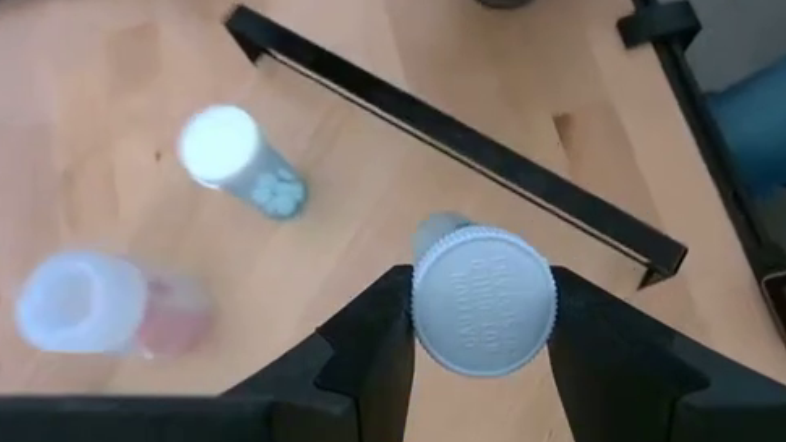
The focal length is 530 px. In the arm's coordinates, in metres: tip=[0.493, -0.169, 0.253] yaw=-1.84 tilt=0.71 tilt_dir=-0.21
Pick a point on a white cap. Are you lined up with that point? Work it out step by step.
White cap: at (485, 300)
Going straight down, the gripper lands at: (481, 296)
Offset right in the picture ≈ 0.000 m
Offset up in the picture ≈ -0.003 m
Picture right, in the arm's axes = (cos(yaw), sin(yaw)) = (cos(-1.84), sin(-1.84)) = (-0.266, -0.964)
Picture up, in the arm's axes = (-sin(yaw), cos(yaw)) = (0.964, -0.266)
Move = offset right · picture right + offset up · picture up = 0.000 · (-0.266, -0.964) + (-0.003) · (0.964, -0.266) = (-0.003, 0.001) m
Target = tip + move = (0.493, -0.169) + (-0.003, 0.001) = (0.490, -0.168) m
Length of the move = √((-0.003)² + 0.001²) = 0.003 m
Lined up (within 0.02 m)? 0.003 < 0.02, so yes
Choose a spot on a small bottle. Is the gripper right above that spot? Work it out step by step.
Small bottle: at (232, 162)
Going straight down, the gripper lands at: (481, 296)
Offset right in the picture ≈ -0.078 m
Offset up in the picture ≈ 0.052 m
Picture right, in the arm's axes = (cos(yaw), sin(yaw)) = (cos(-1.84), sin(-1.84)) = (-0.266, -0.964)
Picture up, in the arm's axes = (-sin(yaw), cos(yaw)) = (0.964, -0.266)
Move = offset right · picture right + offset up · picture up = -0.078 · (-0.266, -0.964) + 0.052 · (0.964, -0.266) = (0.071, 0.061) m
Target = tip + move = (0.493, -0.169) + (0.071, 0.061) = (0.564, -0.108) m
Length of the move = √(0.071² + 0.061²) = 0.094 m
Lined up (within 0.02 m)? 0.094 ≥ 0.02, so no
